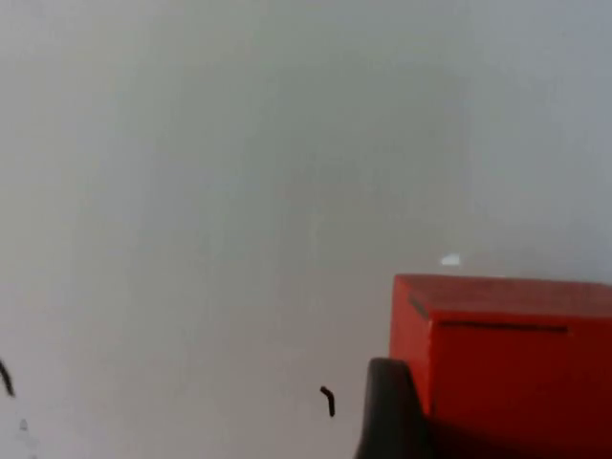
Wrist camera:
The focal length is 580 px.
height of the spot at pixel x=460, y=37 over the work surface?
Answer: ~0mm
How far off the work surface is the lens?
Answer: ~165mm
